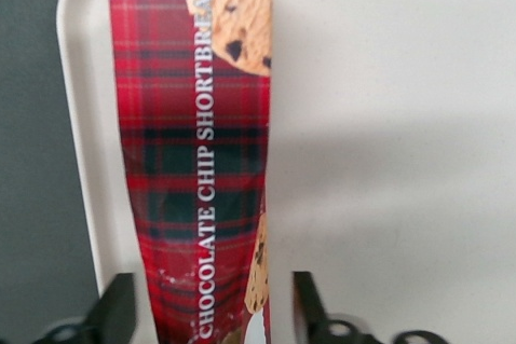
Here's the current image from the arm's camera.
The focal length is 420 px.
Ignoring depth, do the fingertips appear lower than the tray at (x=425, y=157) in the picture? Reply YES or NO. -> YES.
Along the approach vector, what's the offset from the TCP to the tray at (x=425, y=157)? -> 4.0 centimetres.
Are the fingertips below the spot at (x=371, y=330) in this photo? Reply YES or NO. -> NO.
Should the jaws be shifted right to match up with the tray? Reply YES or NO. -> YES.
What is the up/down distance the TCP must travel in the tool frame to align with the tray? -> 4.3 centimetres up.
